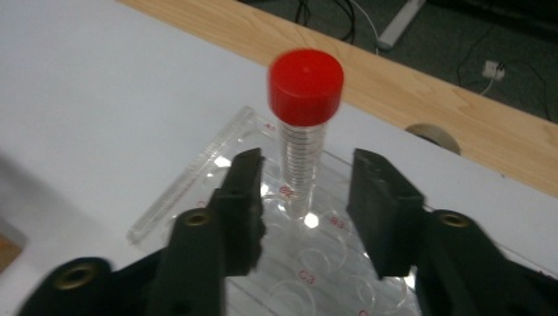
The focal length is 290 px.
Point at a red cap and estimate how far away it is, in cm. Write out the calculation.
Location: (304, 82)
Edges: (305, 49), (305, 125)
Apparent size = 125 − 49 = 76 px
Real size ≈ 2.1 cm
Depth = focal length × real size / apparent size = 290 × 2.1 / 76 = 8.0 cm
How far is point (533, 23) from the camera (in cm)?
132.2
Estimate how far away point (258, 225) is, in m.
0.09
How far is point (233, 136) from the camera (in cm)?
22.1
